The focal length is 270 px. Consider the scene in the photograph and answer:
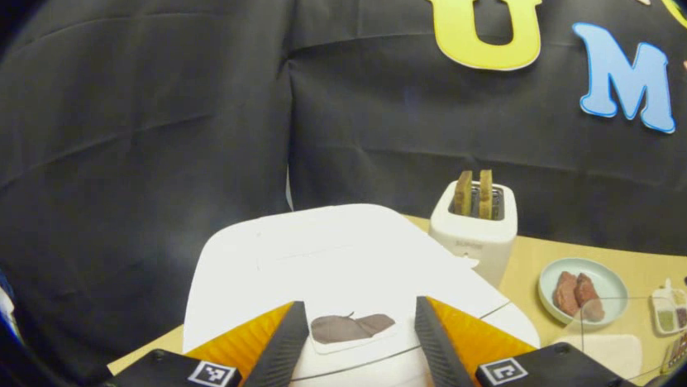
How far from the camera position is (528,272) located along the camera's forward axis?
1.498 ft

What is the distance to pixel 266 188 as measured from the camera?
2.978 feet

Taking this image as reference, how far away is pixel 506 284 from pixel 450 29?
75.3cm

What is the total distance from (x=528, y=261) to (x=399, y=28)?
0.807m

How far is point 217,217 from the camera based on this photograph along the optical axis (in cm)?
79.5

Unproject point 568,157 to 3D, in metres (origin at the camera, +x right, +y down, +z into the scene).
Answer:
(0.591, -0.106, 0.501)

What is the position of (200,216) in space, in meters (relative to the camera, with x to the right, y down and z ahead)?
(-0.457, 0.083, 0.751)

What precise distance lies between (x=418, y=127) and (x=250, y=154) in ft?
1.792

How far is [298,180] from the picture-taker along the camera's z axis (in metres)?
1.018

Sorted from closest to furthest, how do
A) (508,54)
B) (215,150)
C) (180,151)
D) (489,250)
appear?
(489,250), (508,54), (180,151), (215,150)

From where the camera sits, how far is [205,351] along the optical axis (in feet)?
0.266

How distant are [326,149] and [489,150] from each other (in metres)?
0.530

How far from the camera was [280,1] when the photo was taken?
2.355 feet

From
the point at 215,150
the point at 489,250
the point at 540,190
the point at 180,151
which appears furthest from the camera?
the point at 215,150

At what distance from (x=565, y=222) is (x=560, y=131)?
0.978 ft

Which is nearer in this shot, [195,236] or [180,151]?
[180,151]

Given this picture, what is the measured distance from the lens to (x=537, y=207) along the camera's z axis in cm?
59.3

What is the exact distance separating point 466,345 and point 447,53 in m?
0.760

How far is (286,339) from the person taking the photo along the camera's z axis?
0.350ft

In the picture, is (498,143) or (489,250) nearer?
(489,250)

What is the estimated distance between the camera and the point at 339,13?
70.1cm

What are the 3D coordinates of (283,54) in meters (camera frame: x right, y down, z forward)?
(-0.224, -0.567, 0.817)

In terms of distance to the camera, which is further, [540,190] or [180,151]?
[180,151]
